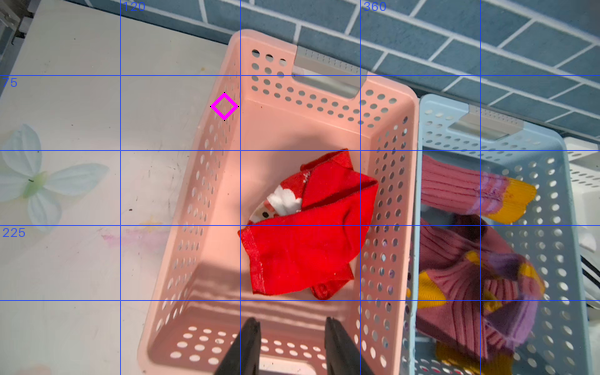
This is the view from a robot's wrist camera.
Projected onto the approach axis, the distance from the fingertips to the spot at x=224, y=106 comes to 18 cm.
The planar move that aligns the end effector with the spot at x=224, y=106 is 7 cm left and 7 cm up.
